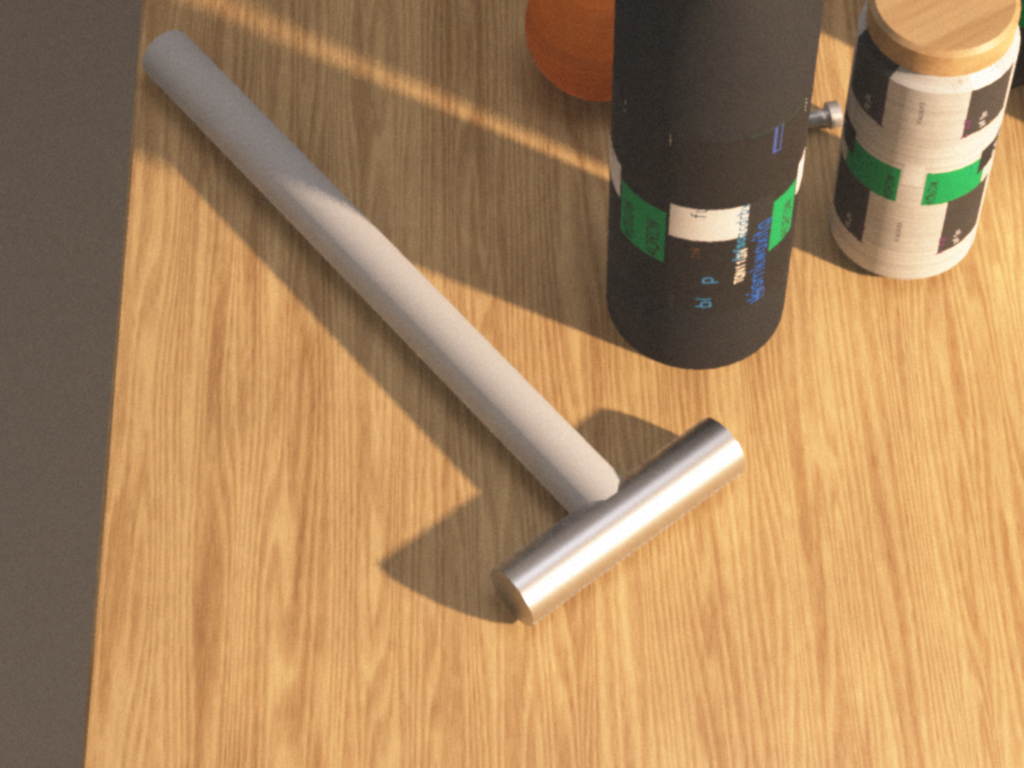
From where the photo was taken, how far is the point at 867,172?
1.006m

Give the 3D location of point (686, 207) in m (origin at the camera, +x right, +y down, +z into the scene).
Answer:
(0.067, -0.067, 0.943)

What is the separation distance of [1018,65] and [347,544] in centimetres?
37.4

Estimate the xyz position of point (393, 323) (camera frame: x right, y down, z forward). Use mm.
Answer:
(-49, -25, 1030)

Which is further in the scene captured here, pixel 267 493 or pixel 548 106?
pixel 548 106

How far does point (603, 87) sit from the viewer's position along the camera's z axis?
3.549 feet

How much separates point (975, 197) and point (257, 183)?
30.7 centimetres

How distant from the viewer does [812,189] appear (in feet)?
3.561

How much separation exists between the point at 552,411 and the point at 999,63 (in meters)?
0.223

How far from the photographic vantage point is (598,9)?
1.065 m

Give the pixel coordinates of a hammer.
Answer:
[461, 357]

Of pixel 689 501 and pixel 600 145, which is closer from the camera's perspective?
pixel 689 501

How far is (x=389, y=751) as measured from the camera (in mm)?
939

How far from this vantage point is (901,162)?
38.89 inches

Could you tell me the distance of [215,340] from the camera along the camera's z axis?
104.5 centimetres

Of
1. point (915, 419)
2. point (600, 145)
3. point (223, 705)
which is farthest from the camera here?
point (600, 145)

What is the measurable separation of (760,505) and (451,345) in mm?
142

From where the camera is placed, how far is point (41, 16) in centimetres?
227.3
